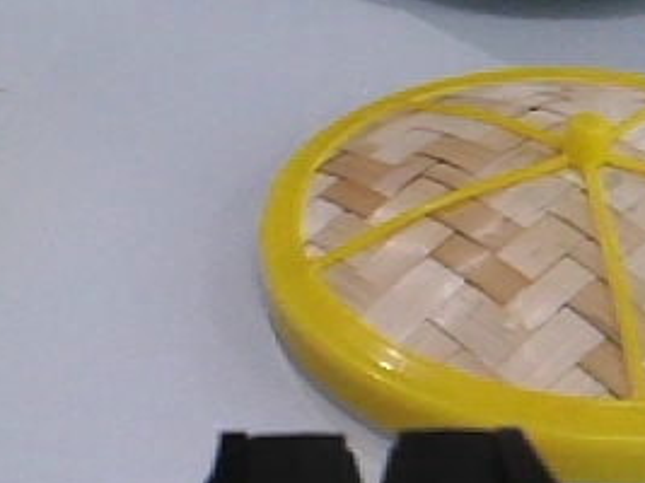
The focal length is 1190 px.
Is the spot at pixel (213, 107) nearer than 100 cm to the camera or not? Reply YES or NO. YES
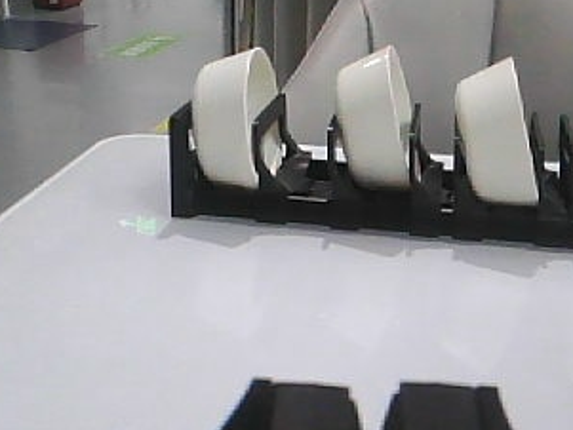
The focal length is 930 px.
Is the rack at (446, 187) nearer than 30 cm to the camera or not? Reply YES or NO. NO
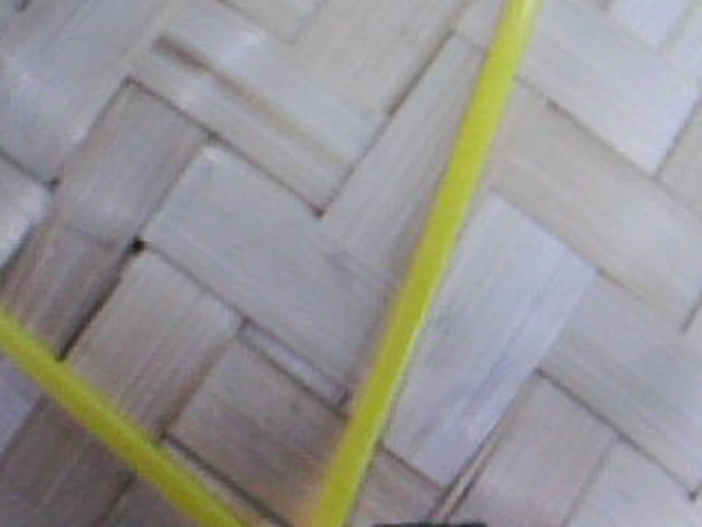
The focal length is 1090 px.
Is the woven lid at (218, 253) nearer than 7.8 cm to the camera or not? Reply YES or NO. NO
